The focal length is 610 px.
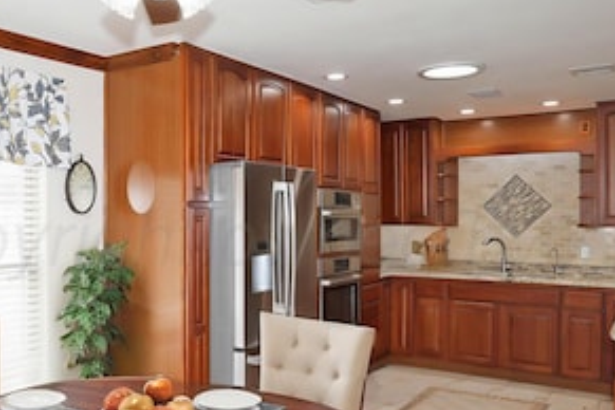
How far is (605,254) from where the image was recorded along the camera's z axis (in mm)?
6249

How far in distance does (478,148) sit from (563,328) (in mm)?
1884

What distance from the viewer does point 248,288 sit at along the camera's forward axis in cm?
359

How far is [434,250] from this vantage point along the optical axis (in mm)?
6714

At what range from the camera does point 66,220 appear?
347 centimetres

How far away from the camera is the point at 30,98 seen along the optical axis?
3218mm

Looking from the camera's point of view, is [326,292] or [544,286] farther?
[544,286]

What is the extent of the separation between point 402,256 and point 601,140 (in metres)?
2.06

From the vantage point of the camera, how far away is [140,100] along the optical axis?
11.9ft

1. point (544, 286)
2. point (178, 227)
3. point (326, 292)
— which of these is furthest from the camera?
point (544, 286)

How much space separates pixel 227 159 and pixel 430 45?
1.33m

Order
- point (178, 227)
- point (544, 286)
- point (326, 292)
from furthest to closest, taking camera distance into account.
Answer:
1. point (544, 286)
2. point (326, 292)
3. point (178, 227)

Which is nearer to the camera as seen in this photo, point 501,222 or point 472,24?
point 472,24

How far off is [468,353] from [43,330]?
13.0 feet

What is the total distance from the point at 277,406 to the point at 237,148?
2163 mm

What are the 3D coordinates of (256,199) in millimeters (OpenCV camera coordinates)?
(-317, -27, 3685)

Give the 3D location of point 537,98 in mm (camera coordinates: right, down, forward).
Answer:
(1843, -866, 5707)

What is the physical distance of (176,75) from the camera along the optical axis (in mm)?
3508

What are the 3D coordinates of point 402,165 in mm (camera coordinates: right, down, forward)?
(906, -379, 6623)

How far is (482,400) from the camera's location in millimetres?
5147

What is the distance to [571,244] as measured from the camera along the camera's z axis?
6351mm

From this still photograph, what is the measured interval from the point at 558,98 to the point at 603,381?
2350mm

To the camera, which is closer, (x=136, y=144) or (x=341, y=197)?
(x=136, y=144)
